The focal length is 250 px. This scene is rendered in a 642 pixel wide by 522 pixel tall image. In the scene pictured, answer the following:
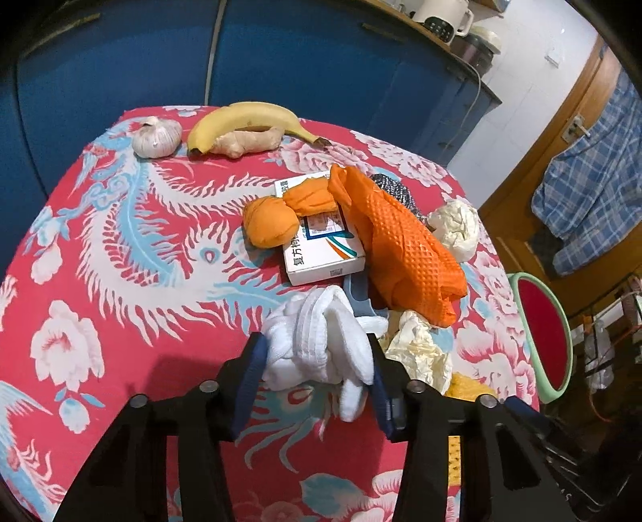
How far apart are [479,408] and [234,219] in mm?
190

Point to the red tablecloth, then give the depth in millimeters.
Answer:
(120, 249), 138 millimeters

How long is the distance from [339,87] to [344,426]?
25.37 inches

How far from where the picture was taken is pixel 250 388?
0.086 meters

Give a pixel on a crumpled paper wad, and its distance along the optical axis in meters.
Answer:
[417, 353], 0.126 meters

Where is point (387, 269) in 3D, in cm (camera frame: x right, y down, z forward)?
(4.1, -0.3, 13.9)

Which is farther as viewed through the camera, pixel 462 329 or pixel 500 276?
pixel 500 276

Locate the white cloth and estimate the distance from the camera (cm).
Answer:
(317, 341), 10.5 cm

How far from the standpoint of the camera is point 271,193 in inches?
8.20

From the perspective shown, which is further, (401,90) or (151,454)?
(401,90)

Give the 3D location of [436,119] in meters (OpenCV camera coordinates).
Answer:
(0.468, -0.598, 0.738)

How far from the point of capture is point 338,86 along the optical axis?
0.467 metres

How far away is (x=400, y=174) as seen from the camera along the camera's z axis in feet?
0.989

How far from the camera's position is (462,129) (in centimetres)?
88.4

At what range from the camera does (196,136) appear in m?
0.190

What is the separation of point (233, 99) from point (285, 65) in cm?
12.8

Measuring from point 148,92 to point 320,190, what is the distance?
1.354 feet

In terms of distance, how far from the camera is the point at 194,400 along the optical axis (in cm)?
6.8

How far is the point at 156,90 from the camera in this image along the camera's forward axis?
27.6 centimetres

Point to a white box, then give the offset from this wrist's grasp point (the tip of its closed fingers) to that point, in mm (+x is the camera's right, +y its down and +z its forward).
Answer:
(321,253), offset (4, -48, 24)

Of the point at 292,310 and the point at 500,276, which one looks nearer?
the point at 292,310
